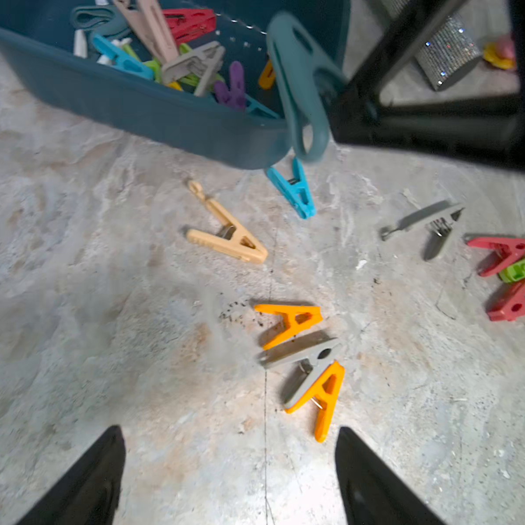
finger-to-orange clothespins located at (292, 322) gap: 116mm
